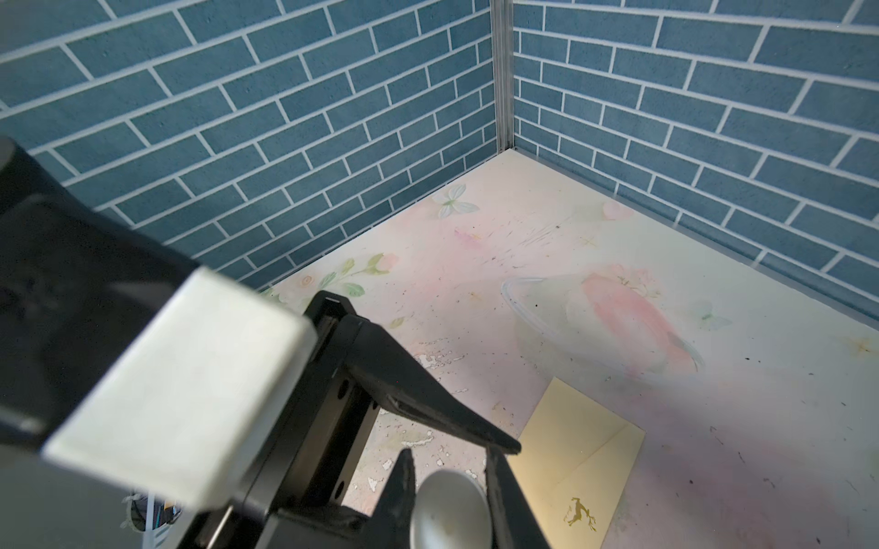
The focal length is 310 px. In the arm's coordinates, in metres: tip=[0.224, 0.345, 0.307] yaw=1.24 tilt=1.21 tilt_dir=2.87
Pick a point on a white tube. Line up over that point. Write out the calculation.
White tube: pixel (449, 516)
Spot straight below the gripper: (443, 464)
Offset right in the image: about 0.002 m
Offset up in the image: about -0.013 m
Image right, in the arm's axes = (cos(yaw), sin(yaw)) = (cos(1.24), sin(1.24)) = (0.325, 0.946)
Image up, in the arm's axes = (-sin(yaw), cos(yaw)) = (-0.946, 0.325)
Move = offset right * image right + offset up * image up = 0.002 * (0.325, 0.946) + (-0.013) * (-0.946, 0.325) = (0.013, -0.002) m
New position = tip + move = (0.224, 0.345) + (0.013, -0.002) = (0.237, 0.343) m
Length of the move = sqrt(0.013^2 + (-0.002)^2) = 0.013 m
Already lined up (within 0.02 m)? 0.013 < 0.02, so yes
